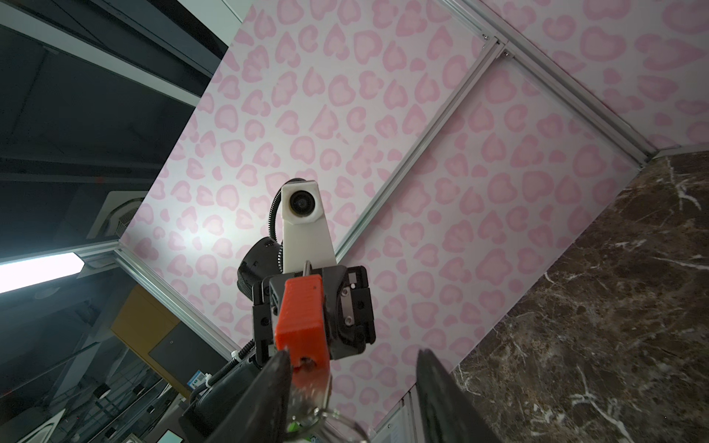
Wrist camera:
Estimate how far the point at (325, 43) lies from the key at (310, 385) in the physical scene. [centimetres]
approx. 71.8 centimetres

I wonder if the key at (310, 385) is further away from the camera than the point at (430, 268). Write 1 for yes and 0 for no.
0

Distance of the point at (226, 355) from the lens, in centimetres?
approx. 71.0 centimetres

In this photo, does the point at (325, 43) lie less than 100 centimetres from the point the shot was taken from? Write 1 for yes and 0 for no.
1

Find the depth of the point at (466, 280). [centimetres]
approx. 65.1 centimetres

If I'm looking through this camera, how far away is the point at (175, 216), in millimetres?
approx. 726 millimetres

